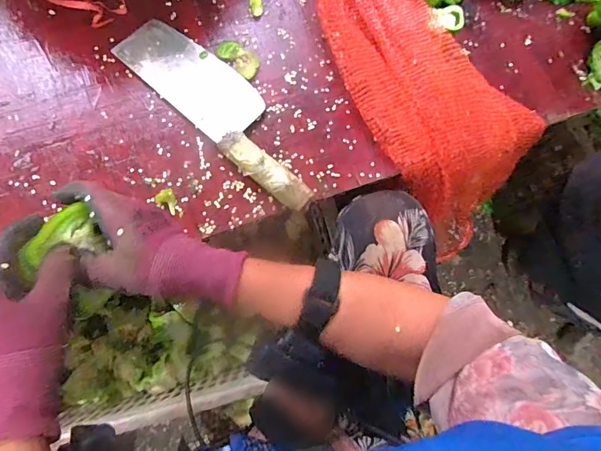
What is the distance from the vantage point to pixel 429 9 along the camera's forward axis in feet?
1.674

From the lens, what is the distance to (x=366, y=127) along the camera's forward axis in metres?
0.512

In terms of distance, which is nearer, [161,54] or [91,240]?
[91,240]

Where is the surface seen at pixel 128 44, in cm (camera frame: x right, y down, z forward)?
(-22.8, -23.9, 49.3)

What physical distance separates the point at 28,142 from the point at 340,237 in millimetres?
390

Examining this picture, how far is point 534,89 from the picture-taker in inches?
21.75

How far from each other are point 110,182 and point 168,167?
0.226 ft

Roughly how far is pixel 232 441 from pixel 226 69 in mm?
417

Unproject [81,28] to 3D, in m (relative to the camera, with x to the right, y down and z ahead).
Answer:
(-0.292, -0.262, 0.488)

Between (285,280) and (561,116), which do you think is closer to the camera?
(285,280)

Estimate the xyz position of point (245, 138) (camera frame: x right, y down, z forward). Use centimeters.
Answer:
(-6.7, -10.4, 46.9)

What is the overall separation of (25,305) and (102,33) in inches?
15.20

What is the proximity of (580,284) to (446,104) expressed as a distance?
441 millimetres

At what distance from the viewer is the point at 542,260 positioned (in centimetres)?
76.6

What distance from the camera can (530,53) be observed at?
558 millimetres

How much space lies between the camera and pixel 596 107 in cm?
55.7

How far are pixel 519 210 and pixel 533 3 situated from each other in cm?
35.3

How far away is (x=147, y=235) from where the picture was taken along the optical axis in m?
0.321

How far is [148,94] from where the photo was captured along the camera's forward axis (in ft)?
1.585

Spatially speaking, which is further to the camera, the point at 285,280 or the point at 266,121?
the point at 266,121

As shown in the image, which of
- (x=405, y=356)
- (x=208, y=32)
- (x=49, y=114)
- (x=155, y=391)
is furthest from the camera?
(x=155, y=391)

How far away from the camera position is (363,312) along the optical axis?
332 millimetres

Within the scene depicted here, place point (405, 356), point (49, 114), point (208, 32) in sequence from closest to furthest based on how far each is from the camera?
point (405, 356) → point (49, 114) → point (208, 32)
